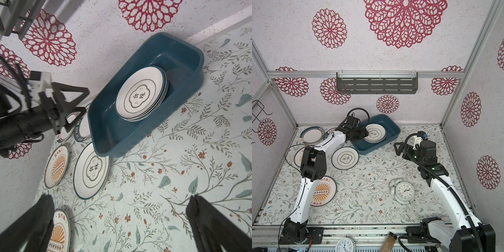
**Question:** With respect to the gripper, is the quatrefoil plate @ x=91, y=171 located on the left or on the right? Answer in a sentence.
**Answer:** The side of the gripper that the quatrefoil plate @ x=91, y=171 is on is the left.

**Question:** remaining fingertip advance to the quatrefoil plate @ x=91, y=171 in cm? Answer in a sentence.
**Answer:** In the gripper's forward direction, the gap from the tips to the quatrefoil plate @ x=91, y=171 measures 29.9cm.

